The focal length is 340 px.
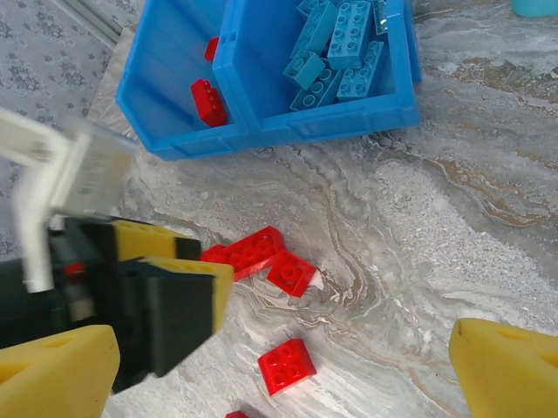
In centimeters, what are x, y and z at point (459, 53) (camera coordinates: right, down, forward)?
(16.8, -14.6, 31.6)

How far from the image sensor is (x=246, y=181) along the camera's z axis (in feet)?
1.29

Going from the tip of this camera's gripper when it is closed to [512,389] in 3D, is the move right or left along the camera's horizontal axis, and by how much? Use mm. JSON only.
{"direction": "right", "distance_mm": 47}

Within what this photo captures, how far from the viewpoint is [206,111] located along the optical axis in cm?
41.3

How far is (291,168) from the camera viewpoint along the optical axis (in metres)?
0.37

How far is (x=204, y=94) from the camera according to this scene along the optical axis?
1.390 ft

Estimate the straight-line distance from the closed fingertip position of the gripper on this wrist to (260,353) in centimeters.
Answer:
24.5

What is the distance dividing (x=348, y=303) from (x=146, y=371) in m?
0.17

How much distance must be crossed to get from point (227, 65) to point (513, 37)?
9.95 inches

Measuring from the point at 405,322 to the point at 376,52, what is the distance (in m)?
0.25

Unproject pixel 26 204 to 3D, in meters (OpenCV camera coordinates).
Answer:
(-0.105, -0.002, 0.140)

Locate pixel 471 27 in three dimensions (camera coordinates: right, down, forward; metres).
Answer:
(0.181, -0.172, 0.318)

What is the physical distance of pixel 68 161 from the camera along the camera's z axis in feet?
0.46

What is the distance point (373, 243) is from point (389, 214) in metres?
0.03

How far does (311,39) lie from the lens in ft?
1.18

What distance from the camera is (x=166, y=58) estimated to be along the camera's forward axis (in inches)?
16.75

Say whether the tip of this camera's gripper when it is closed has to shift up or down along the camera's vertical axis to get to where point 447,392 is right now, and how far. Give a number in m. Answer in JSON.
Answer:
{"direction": "down", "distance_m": 0.094}

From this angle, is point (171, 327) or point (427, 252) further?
point (427, 252)

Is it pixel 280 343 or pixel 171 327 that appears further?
pixel 280 343

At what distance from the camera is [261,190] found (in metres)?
0.38

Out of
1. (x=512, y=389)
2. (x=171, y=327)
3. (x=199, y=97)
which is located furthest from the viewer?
(x=199, y=97)

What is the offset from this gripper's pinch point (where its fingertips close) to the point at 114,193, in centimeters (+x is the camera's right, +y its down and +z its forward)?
(-7.8, -4.3, 6.5)

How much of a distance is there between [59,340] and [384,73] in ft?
1.13

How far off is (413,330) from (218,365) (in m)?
0.19

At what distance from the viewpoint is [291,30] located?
39.1cm

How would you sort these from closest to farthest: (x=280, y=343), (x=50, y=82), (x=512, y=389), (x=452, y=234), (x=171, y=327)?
1. (x=512, y=389)
2. (x=171, y=327)
3. (x=452, y=234)
4. (x=280, y=343)
5. (x=50, y=82)

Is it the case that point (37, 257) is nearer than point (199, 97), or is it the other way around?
point (37, 257)
